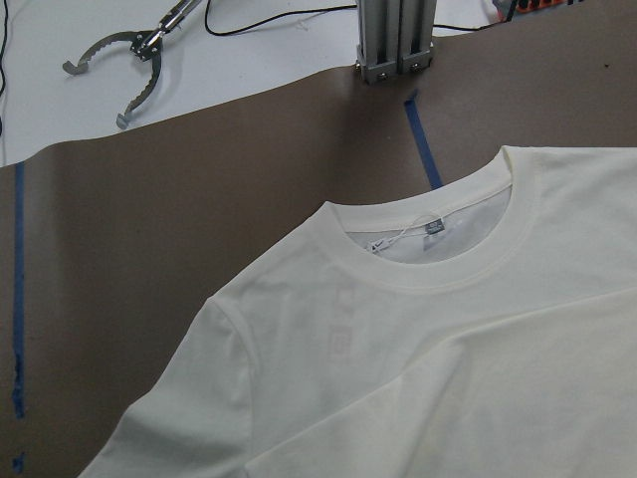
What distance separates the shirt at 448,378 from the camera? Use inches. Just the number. 13.9
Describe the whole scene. A white T-shirt lies partly folded over on a brown surface marked with strips of blue tape. Beyond the brown surface is a white area with a metal claw-like gripper, black cables and an upright metal post.
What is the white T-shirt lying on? A brown surface
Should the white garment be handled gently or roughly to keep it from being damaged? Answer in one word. Gently
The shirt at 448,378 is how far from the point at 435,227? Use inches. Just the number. 4.9
